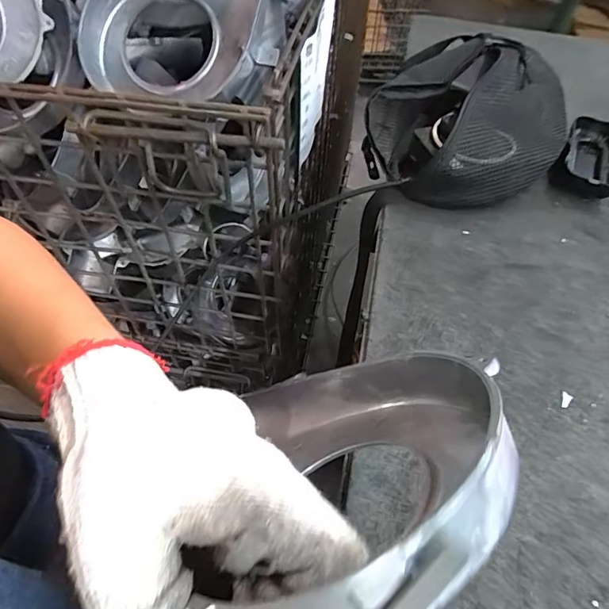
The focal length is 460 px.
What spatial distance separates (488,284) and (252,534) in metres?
0.32

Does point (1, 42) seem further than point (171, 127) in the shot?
Yes

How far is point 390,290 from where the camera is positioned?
38.1 centimetres

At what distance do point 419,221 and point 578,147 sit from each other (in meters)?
0.21

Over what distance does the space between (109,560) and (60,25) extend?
1.592ft

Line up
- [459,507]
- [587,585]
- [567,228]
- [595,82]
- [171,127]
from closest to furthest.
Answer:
1. [459,507]
2. [587,585]
3. [171,127]
4. [567,228]
5. [595,82]

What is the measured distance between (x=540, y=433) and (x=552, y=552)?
0.246 ft

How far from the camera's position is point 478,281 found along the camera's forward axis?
391 mm

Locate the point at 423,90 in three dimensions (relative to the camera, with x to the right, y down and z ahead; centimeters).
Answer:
(12.0, -21.6, 46.4)

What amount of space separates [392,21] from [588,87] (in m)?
1.62

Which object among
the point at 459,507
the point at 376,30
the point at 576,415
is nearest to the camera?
the point at 459,507

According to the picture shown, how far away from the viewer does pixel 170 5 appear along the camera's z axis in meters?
0.43

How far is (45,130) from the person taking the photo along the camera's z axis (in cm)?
43.3

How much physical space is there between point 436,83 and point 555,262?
22.1 cm

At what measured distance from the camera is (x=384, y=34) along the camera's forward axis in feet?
6.57

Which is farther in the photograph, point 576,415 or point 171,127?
point 171,127

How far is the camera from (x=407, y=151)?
18.23 inches

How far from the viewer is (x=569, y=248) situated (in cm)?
41.8

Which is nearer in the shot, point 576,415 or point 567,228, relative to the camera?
point 576,415

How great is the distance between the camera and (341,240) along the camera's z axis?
1.34 m

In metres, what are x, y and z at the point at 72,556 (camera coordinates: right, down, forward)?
(-0.075, 0.081, 0.148)

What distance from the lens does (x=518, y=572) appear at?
0.27 m

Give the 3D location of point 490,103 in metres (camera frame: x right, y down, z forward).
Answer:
(0.179, -0.194, 0.443)
